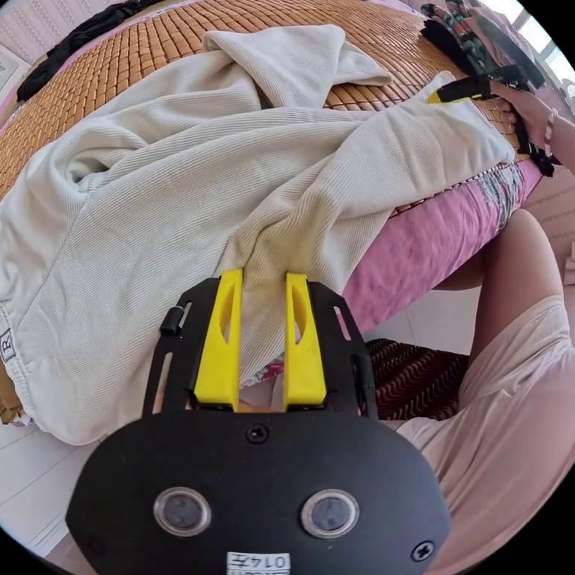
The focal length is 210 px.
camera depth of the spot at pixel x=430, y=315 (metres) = 0.836
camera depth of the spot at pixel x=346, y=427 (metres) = 0.052
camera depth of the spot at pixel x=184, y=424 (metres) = 0.047
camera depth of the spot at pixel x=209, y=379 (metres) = 0.066
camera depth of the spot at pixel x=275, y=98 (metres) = 0.161
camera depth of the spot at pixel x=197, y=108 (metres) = 0.146
